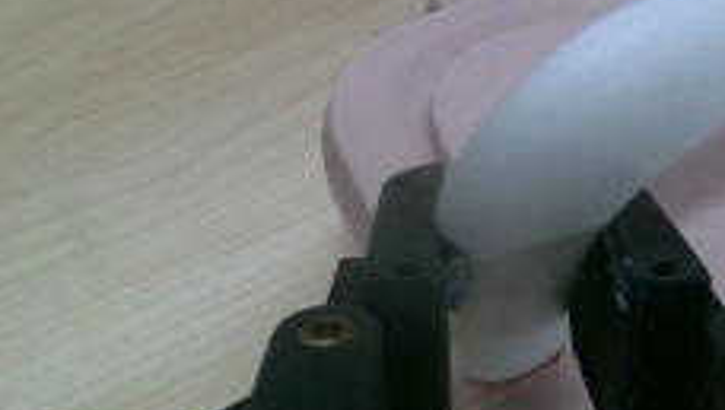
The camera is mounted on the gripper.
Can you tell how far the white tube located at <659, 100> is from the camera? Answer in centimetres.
7.5 centimetres
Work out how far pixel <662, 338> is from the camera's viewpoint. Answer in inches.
2.9 inches
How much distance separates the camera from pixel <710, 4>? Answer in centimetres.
7.3 centimetres
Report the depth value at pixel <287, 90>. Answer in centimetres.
30.9 centimetres
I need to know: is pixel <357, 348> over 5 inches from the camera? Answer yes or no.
no
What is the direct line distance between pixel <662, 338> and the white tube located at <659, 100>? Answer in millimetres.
27 millimetres
